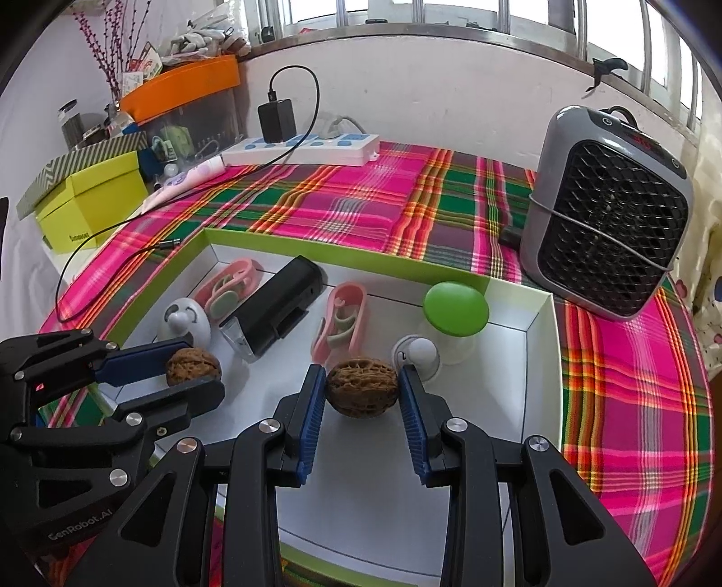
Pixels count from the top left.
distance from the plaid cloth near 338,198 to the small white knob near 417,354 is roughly 196 mm
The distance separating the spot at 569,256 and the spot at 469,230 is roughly 98 mm.
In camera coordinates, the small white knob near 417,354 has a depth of 117 mm.
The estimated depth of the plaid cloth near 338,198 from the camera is 261 mm.
